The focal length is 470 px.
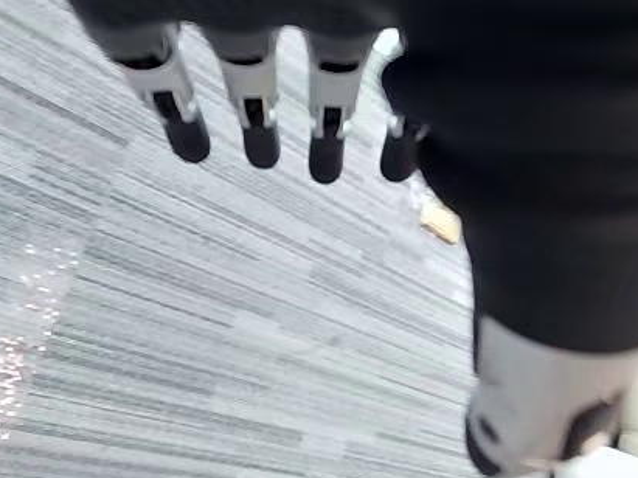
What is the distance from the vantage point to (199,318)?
617mm

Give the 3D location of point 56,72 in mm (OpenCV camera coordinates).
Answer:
(-300, -191, 544)

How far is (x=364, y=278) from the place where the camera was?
2.486 ft

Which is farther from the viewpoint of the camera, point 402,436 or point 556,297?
point 402,436

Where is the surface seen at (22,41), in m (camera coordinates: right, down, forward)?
(-0.328, -0.218, 0.526)

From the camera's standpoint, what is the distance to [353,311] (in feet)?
2.438

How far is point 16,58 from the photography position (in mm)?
522

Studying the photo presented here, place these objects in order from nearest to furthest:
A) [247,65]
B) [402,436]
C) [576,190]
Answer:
[576,190], [247,65], [402,436]

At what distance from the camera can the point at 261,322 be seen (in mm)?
662

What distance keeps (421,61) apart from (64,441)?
60.3 centimetres

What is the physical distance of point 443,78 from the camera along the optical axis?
65mm

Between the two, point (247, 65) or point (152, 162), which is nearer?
point (247, 65)

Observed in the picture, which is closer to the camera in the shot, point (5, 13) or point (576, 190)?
point (576, 190)

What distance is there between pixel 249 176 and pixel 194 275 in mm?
159

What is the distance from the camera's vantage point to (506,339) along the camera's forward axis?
101mm

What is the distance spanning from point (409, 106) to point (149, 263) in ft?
1.854

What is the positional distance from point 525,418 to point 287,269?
0.582m

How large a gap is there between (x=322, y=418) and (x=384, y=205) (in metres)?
0.355

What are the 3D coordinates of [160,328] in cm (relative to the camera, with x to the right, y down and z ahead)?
(-20.0, 11.3, 59.0)

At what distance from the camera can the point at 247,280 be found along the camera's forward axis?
65.5cm

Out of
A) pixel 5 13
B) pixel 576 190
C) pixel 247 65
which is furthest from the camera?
pixel 5 13

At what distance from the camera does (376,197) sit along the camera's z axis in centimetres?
78.2
